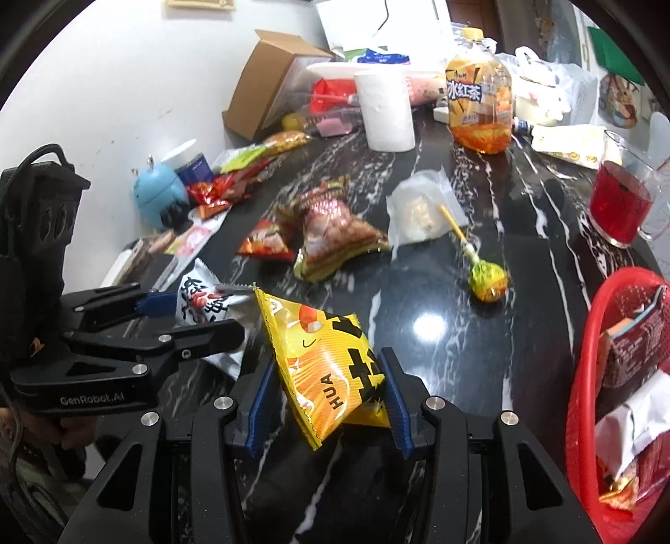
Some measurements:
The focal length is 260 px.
distance between the paper roll at (387,111) and the iced tea bottle at (480,105): 13 cm
the cardboard box at (268,80) camera depth: 38 cm
the iced tea bottle at (480,105) depth from viewpoint: 24 cm
the paper roll at (387,111) distance from viewpoint: 30 cm
point-to-point distance the cardboard box at (268,80)–the green lollipop at (488,280): 52 cm
depth to the yellow packet at (327,364): 9 cm
